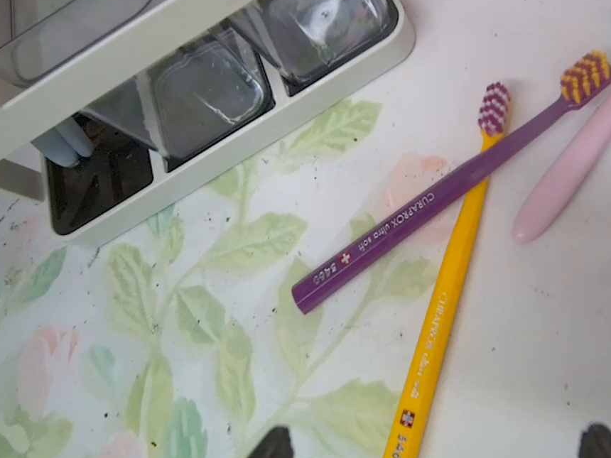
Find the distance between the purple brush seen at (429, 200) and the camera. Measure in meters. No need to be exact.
0.22 m.

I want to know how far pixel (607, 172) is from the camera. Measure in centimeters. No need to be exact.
19 cm.

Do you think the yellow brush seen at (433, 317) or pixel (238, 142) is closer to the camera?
The yellow brush seen at (433, 317).

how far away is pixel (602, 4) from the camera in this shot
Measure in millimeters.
206 mm.

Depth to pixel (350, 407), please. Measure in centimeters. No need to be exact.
23 cm.

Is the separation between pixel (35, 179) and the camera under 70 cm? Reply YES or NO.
YES.

